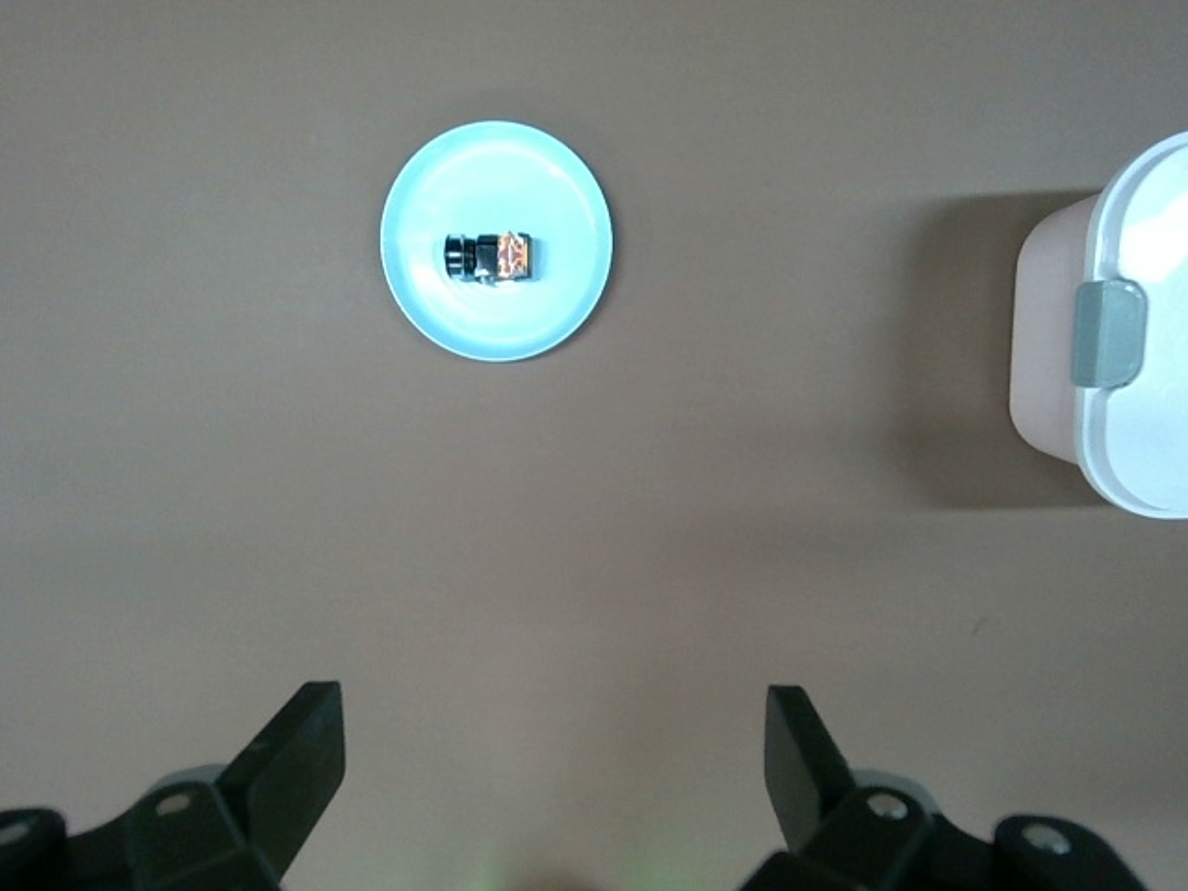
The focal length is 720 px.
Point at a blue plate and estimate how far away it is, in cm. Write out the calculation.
Pixel: (492, 177)
Endpoints: (496, 123), (496, 361)
Span in the image = 361 - 123 = 238 px
Real span ≈ 18.6 cm
Depth = focal length * real span / span in the image = 720 * 18.6 / 238 = 56.3 cm
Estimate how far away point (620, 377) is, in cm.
60.2
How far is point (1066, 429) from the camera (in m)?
0.49
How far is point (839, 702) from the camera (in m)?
0.64
